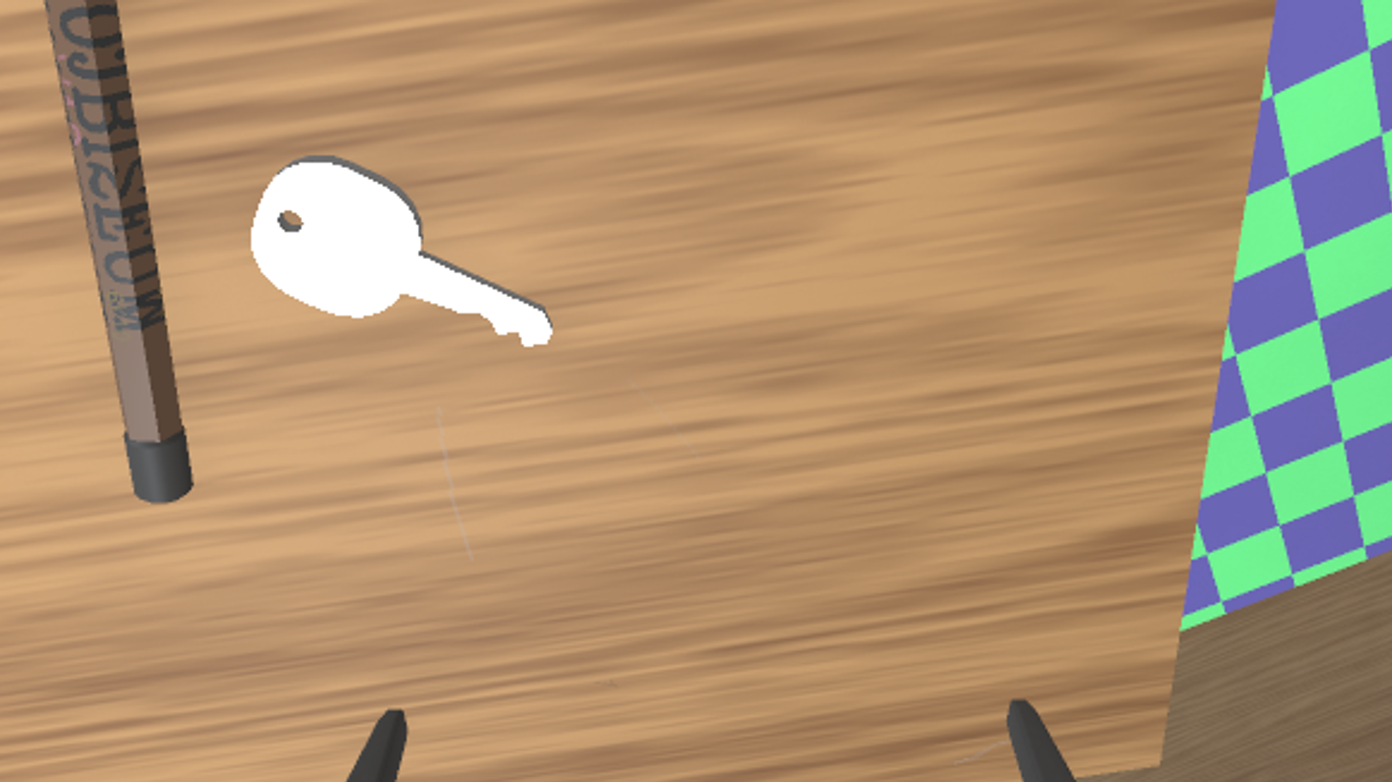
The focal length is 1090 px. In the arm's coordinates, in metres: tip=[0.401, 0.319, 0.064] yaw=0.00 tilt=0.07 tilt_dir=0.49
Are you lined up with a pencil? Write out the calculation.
Pencil: pixel (120, 240)
Spot straight below the gripper: (669, 327)
Error right in the picture ~ -0.084 m
Error up in the picture ~ 0.024 m
Picture right, in the arm's axes = (cos(yaw), sin(yaw)) = (cos(0.00), sin(0.00)) = (1.000, 0.000)
Picture up, in the arm's axes = (-sin(yaw), cos(yaw)) = (0.000, 1.000)
Move = error right * picture right + error up * picture up = -0.084 * (1.000, 0.000) + 0.024 * (0.000, 1.000) = (-0.084, 0.024) m
Target = tip + move = (0.401, 0.319) + (-0.084, 0.024) = (0.317, 0.343) m
Distance to move = sqrt((-0.084)**2 + 0.024**2) = 0.087 m
Lined up (within 0.02 m)? 0.087 >= 0.02, so no
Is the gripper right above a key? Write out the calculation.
Key: pixel (369, 249)
Spot straight below the gripper: (669, 327)
Error right in the picture ~ -0.049 m
Error up in the picture ~ 0.019 m
Picture right, in the arm's axes = (cos(yaw), sin(yaw)) = (cos(0.00), sin(0.00)) = (1.000, 0.000)
Picture up, in the arm's axes = (-sin(yaw), cos(yaw)) = (0.000, 1.000)
Move = error right * picture right + error up * picture up = -0.049 * (1.000, 0.000) + 0.019 * (0.000, 1.000) = (-0.049, 0.019) m
Target = tip + move = (0.401, 0.319) + (-0.049, 0.019) = (0.352, 0.338) m
Distance to move = sqrt((-0.049)**2 + 0.019**2) = 0.053 m
Lined up (within 0.02 m)? 0.053 >= 0.02, so no
